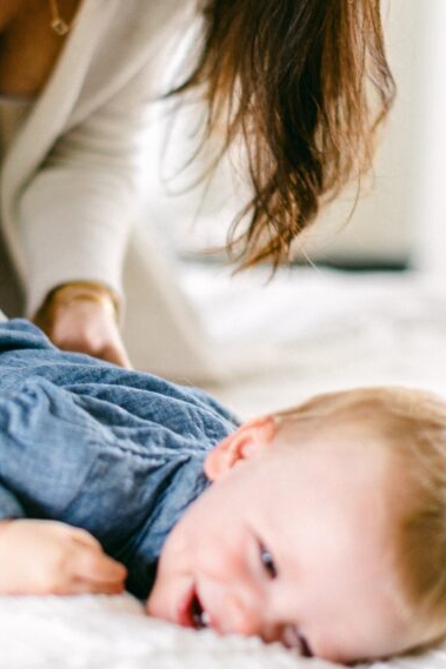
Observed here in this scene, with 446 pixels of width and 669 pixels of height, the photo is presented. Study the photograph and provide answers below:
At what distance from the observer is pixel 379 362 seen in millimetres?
2056

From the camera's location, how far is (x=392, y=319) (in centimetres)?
233

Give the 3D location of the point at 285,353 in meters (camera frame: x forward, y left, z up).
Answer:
(2.04, -0.10, -0.03)

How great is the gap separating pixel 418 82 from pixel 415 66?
0.04 meters

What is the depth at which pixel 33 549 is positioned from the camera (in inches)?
31.4

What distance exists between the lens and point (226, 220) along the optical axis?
9.07 ft

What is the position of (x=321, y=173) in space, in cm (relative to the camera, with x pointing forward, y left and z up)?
(145, -11, 18)

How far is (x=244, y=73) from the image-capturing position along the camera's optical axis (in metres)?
1.43

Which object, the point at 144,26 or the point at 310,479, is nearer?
the point at 310,479

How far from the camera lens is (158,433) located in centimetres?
96

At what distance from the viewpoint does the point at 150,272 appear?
1.86 metres

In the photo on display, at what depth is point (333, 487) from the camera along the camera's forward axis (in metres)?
0.79

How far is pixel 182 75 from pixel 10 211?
11.2 inches

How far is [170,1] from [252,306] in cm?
79

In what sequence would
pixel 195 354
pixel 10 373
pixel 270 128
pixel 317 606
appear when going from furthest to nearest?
pixel 195 354
pixel 270 128
pixel 10 373
pixel 317 606

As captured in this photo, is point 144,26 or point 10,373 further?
point 144,26

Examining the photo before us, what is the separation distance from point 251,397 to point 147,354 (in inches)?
6.9

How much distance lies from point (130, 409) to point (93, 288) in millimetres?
548

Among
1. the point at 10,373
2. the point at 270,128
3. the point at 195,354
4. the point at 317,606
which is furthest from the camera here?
the point at 195,354

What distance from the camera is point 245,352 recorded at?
198cm

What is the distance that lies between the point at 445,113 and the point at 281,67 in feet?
5.00

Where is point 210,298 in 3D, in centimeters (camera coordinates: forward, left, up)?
(233, 2, 7)

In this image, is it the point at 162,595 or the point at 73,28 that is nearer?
the point at 162,595
